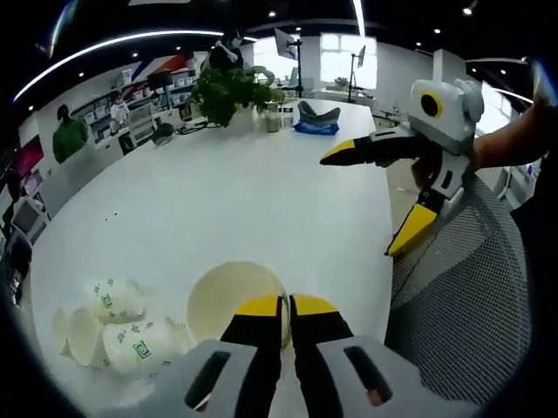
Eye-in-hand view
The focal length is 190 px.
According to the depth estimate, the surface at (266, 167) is 0.46 m from the camera.
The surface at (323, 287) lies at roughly 0.22 m from the camera.
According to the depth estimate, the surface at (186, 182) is 0.43 m from the camera.
